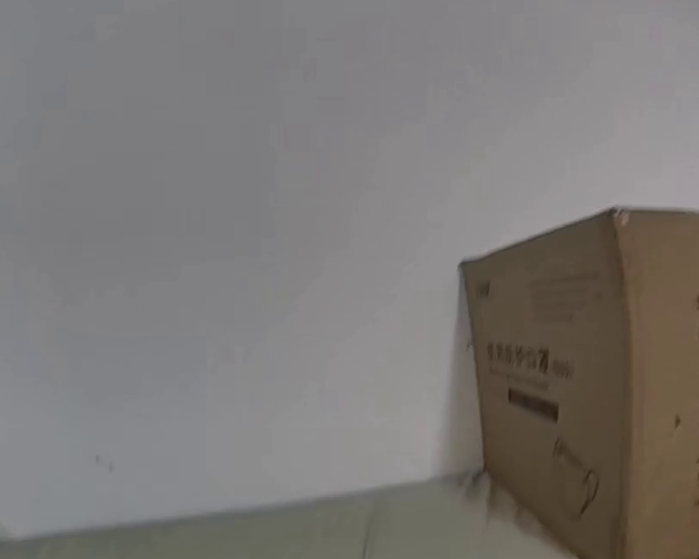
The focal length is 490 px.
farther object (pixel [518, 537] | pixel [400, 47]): Pixel [400, 47]
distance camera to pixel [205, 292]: 110.7 cm
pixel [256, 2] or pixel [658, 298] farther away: Pixel [256, 2]
